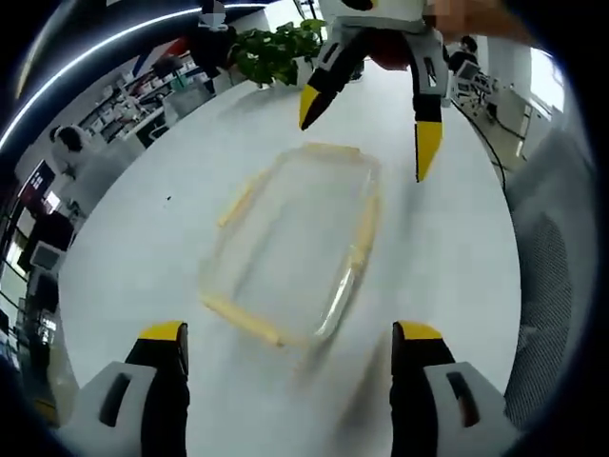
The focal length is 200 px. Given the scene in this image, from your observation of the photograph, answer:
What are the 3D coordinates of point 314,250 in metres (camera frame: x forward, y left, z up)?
(0.212, -0.015, -0.021)

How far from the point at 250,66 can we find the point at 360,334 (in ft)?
2.461

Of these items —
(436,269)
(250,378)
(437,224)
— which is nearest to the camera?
(250,378)

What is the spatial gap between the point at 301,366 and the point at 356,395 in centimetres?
5.6

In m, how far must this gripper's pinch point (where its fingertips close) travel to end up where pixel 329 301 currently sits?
0.062

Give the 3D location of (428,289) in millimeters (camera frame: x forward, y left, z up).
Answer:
(158, -122, -56)

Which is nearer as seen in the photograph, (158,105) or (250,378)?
(250,378)

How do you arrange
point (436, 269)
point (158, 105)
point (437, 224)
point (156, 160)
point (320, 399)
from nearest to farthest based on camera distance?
point (320, 399) < point (436, 269) < point (437, 224) < point (156, 160) < point (158, 105)

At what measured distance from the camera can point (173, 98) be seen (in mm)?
1625

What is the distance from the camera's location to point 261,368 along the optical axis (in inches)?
5.89

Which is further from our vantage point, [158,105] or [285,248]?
[158,105]

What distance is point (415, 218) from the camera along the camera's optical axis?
206 mm

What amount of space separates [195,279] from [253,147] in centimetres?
28.3

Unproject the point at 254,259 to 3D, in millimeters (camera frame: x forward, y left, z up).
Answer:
(221, 51, -32)

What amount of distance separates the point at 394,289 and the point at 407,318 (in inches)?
1.21

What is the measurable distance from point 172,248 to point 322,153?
0.924 ft

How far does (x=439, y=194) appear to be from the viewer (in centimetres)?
21.7

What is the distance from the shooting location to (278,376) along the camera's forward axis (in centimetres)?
14.3

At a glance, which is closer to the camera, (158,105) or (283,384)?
(283,384)

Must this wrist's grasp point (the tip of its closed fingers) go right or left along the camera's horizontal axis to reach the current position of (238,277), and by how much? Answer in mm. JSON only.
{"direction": "left", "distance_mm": 66}

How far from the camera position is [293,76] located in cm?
53.6

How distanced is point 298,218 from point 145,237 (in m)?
0.304

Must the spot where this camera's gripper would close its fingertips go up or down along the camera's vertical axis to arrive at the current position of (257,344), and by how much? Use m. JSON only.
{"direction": "down", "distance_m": 0.055}

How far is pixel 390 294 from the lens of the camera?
0.546 ft

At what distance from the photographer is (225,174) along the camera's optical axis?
0.343m

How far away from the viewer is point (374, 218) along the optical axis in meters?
0.219

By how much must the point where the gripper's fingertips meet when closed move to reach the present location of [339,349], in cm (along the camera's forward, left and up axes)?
(2.4, -3.6, -5.1)
